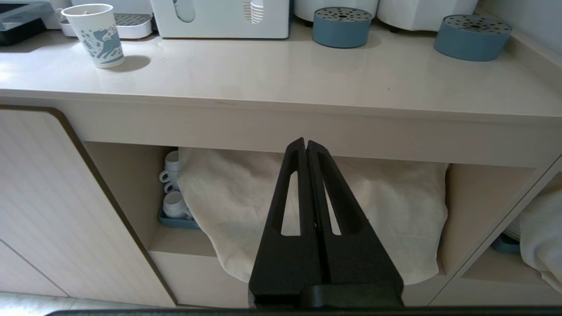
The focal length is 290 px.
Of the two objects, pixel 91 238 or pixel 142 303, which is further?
pixel 142 303

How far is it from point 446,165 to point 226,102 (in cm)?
59.9

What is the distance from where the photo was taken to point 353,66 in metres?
0.515

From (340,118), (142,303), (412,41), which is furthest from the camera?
(142,303)

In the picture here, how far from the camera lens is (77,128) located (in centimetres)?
49.9

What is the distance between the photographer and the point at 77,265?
0.855 meters

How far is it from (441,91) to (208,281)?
2.606 ft

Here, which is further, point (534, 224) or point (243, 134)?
point (534, 224)

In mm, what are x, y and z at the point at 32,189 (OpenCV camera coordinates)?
(-538, 65, 616)

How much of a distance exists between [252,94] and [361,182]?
1.219ft

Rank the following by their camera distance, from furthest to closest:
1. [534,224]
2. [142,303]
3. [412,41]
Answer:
[142,303], [534,224], [412,41]

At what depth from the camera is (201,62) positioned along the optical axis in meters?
0.525

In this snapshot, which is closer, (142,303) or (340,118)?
(340,118)

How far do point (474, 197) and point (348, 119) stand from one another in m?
0.414

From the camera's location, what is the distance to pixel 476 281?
0.733 meters

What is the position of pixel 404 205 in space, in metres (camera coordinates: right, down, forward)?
(0.302, 0.111, 0.703)

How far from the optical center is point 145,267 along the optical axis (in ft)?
2.671

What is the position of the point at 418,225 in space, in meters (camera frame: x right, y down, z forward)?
(0.347, 0.166, 0.726)

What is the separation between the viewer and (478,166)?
2.059 feet

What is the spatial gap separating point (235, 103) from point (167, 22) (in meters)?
0.310

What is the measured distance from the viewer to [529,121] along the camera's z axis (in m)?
0.406

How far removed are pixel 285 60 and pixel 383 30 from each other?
291 mm

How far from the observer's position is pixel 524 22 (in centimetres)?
58.9
